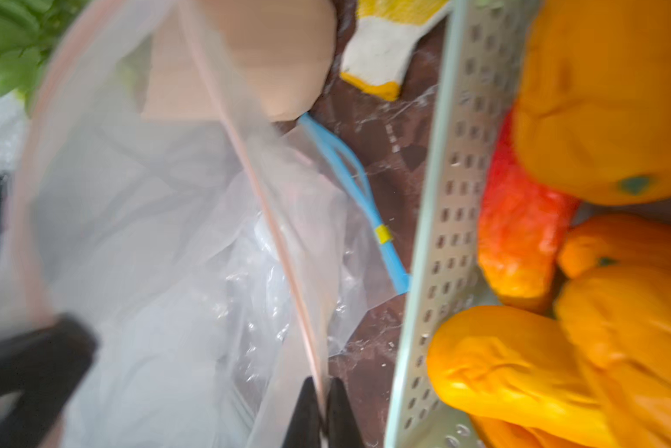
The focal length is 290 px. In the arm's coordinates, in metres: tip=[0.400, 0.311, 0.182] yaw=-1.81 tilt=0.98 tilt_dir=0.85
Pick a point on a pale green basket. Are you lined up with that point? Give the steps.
Pale green basket: pixel (432, 443)
Spot straight below the gripper: (486, 309)
Offset right in the picture ≈ -0.033 m
Offset up in the picture ≈ -0.099 m
Picture right, in the arm's axes = (cos(yaw), sin(yaw)) = (cos(-1.81), sin(-1.81)) = (-0.237, -0.972)
Picture up, in the arm's axes = (-sin(yaw), cos(yaw)) = (0.972, -0.237)
Move = offset right · picture right + offset up · picture up = -0.033 · (-0.237, -0.972) + (-0.099) · (0.972, -0.237) = (-0.088, 0.056) m
Goal = tip + move = (0.400, 0.311) + (-0.088, 0.056) = (0.312, 0.367) m
Distance to move = √((-0.088)² + 0.056²) = 0.104 m
Lined up (within 0.02 m)? 0.104 ≥ 0.02, so no
